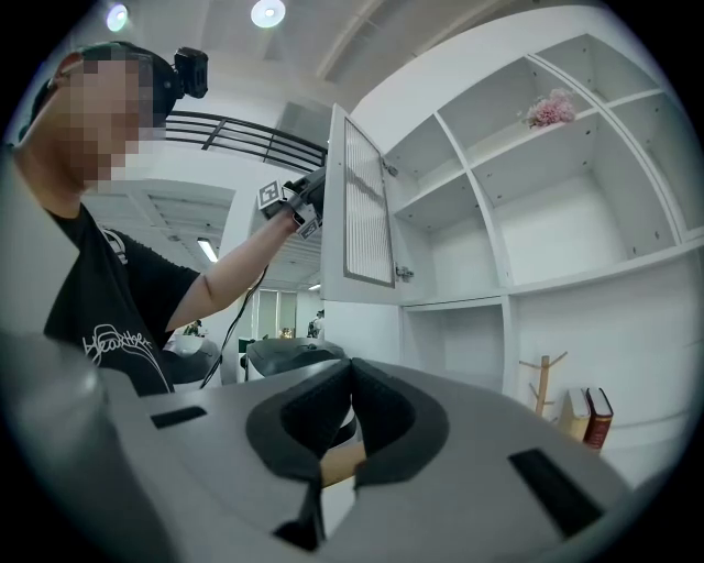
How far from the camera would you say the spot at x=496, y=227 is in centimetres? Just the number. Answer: 33.6
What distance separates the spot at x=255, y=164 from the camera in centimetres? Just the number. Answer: 142.2
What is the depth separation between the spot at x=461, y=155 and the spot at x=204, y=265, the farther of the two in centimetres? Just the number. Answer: 343.4
